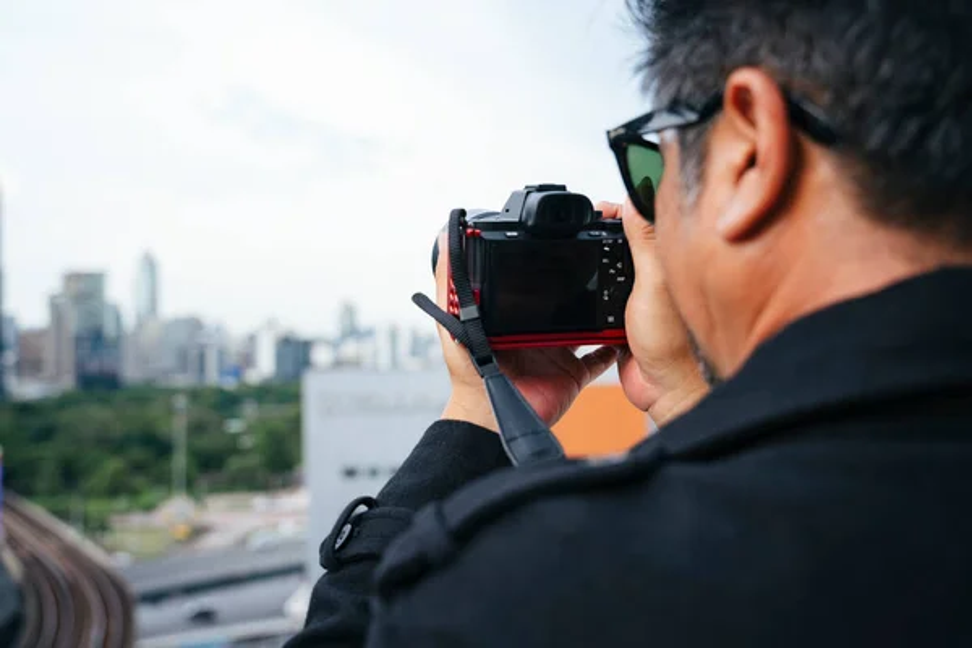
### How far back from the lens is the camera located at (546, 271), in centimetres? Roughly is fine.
approx. 98 centimetres

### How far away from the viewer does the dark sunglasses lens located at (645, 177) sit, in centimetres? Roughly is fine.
approx. 81 centimetres

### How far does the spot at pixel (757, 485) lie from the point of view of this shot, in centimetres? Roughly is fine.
approx. 63 centimetres

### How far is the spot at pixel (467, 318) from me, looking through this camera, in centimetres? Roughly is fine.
approx. 95 centimetres

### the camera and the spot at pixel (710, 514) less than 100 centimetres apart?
yes

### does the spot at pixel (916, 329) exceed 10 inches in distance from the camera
yes

